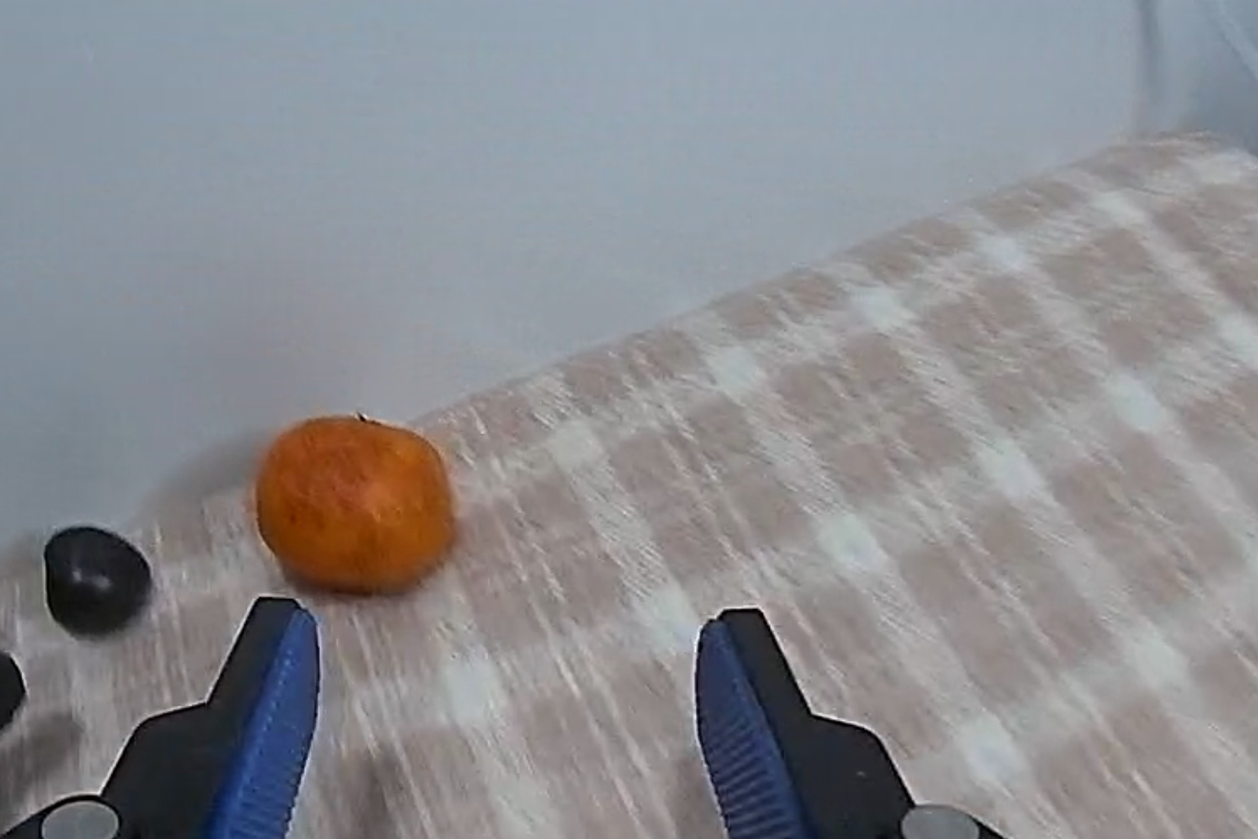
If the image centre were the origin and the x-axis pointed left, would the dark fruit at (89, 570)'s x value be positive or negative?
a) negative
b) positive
b
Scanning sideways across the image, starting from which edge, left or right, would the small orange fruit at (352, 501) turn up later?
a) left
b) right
b
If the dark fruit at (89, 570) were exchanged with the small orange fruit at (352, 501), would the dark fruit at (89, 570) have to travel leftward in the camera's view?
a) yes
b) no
b
